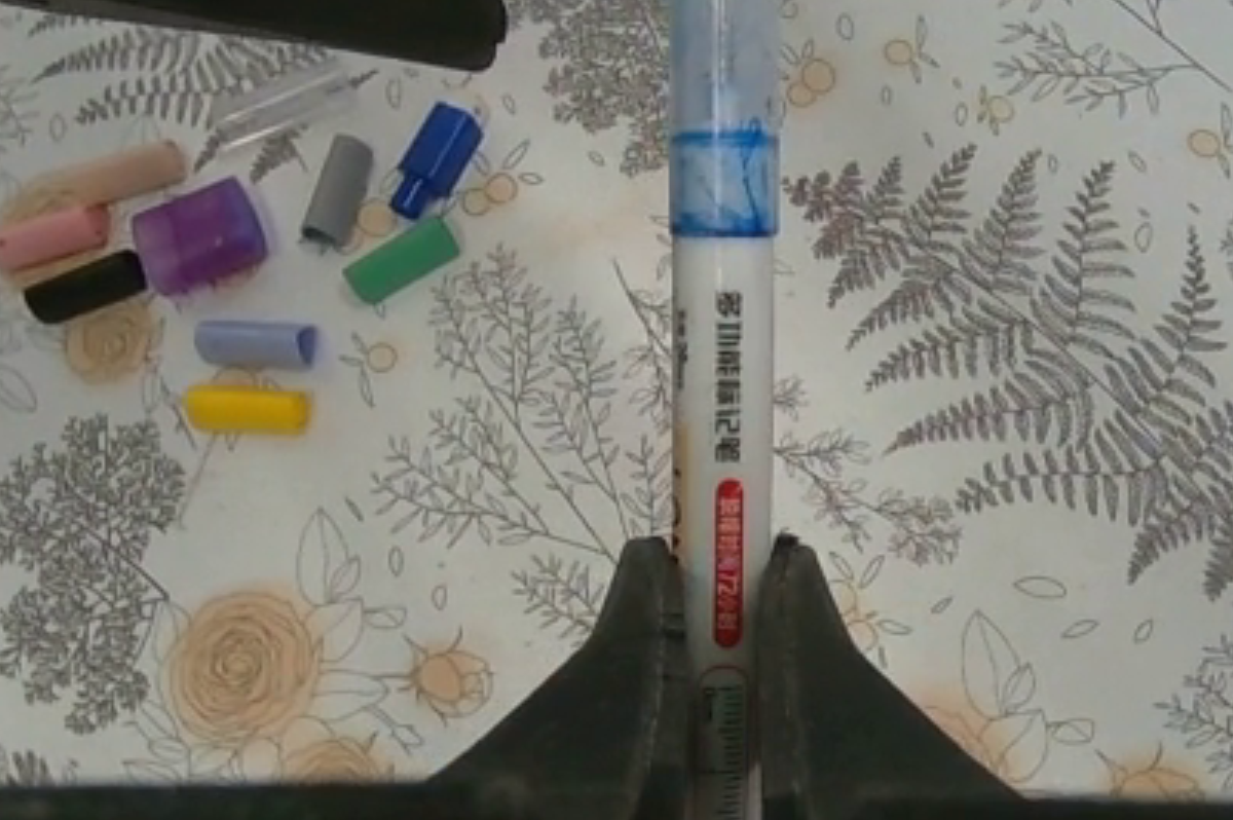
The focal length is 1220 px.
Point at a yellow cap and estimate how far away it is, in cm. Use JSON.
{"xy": [226, 411], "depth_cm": 32.1}
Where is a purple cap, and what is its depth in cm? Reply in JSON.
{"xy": [204, 235], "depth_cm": 33.2}
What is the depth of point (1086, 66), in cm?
33.9
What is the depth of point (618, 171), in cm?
34.2
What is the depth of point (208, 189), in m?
0.338
